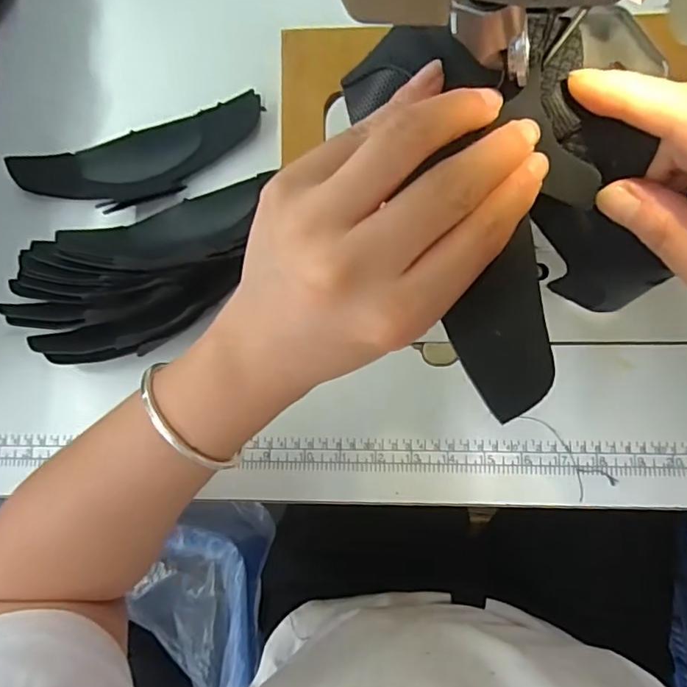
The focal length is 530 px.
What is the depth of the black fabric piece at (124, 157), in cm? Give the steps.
Endpoints: (10, 176), (263, 107)
Actual size ≈ 20.2 cm
Size in pixels = sqrt((263 - 10)^2 + (176 - 107)^2) = 262 px
Depth = focal length * actual size / size in pixels = 530 * 20.2 / 262 = 40.9 cm
